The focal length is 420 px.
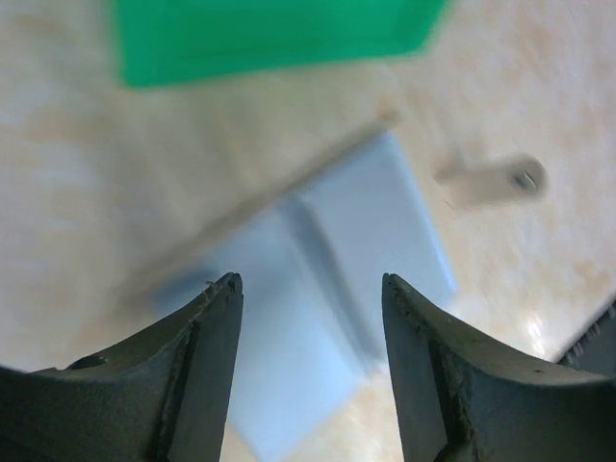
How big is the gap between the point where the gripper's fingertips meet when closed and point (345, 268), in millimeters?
44

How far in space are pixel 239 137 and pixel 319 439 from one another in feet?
0.47

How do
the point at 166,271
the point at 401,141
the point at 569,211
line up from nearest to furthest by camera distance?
1. the point at 166,271
2. the point at 401,141
3. the point at 569,211

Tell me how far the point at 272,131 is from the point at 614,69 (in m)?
0.29

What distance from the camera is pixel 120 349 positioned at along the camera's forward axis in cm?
8.2

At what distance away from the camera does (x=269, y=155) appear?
6.82 inches

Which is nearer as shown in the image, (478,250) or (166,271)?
(166,271)

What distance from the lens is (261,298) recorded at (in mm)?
175

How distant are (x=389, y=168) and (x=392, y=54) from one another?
5.4 centimetres

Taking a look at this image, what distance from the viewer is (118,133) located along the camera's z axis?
145mm

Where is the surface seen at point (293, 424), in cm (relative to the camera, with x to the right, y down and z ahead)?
(-0.7, 8.7, 18.7)

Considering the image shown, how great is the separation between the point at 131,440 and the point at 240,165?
0.12m

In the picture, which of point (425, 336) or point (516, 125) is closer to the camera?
point (425, 336)

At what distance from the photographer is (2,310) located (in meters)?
0.13

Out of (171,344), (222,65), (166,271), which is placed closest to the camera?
(171,344)

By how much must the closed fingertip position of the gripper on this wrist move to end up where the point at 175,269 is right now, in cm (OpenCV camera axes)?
(-5.1, -0.5, 0.8)

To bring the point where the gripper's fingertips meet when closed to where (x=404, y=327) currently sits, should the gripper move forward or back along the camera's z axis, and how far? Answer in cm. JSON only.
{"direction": "back", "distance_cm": 3.6}

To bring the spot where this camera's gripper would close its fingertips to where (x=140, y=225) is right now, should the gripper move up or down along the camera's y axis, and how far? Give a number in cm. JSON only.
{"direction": "up", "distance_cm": 2.1}

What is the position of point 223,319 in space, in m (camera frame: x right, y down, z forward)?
(-0.024, 0.025, 0.117)

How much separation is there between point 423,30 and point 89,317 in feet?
0.54

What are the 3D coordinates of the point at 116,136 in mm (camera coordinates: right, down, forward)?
(-67, -33, 145)

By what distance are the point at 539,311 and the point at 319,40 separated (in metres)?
0.24

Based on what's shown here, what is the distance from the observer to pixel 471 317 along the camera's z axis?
24.3 centimetres

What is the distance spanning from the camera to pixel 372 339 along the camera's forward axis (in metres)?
0.20

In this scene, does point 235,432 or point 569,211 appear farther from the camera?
point 569,211

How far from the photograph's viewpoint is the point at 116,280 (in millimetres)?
148

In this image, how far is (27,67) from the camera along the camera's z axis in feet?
0.43
